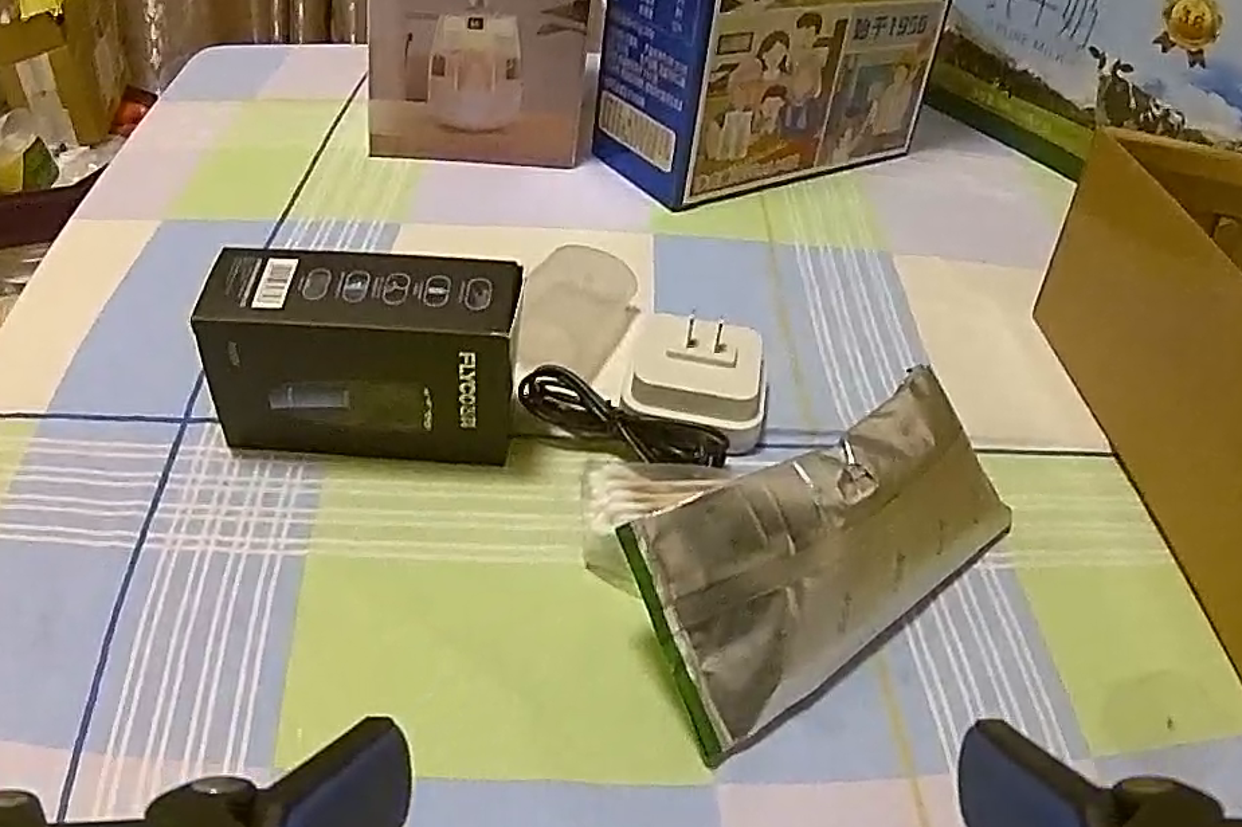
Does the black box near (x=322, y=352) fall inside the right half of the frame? no
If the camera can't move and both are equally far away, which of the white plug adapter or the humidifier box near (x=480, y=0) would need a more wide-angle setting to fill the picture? the humidifier box
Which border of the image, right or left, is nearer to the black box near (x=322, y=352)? left
